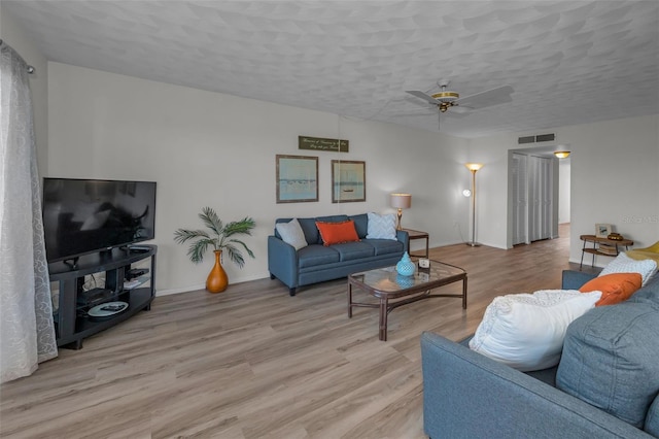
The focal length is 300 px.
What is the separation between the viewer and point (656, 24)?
220 centimetres

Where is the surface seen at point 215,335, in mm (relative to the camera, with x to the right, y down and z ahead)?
(-1019, 1038, 2645)

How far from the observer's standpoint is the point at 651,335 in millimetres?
941

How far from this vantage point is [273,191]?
170 inches

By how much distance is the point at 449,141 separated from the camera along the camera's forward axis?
21.5ft

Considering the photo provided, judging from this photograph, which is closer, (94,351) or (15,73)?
(15,73)

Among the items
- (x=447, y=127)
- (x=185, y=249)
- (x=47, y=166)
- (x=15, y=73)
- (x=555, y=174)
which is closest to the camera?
(x=15, y=73)

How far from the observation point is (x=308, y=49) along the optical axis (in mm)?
2652

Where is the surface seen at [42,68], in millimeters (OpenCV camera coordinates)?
(-2716, -1429, 2795)

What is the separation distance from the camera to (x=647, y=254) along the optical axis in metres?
3.31

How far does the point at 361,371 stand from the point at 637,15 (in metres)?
3.22

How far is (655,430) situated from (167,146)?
13.9 ft

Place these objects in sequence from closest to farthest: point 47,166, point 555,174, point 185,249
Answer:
1. point 47,166
2. point 185,249
3. point 555,174

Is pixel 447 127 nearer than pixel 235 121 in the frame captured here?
No

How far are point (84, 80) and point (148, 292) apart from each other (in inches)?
91.5

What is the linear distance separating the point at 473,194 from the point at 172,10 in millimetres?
6555

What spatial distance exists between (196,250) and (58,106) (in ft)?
6.52

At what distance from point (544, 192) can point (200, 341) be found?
8358mm

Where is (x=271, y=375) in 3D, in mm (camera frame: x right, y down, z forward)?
(-411, 1103, 2086)

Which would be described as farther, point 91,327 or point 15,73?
point 91,327

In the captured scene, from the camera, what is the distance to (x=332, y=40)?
2488 millimetres

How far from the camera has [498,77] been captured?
10.5 feet

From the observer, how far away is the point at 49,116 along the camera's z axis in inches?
116
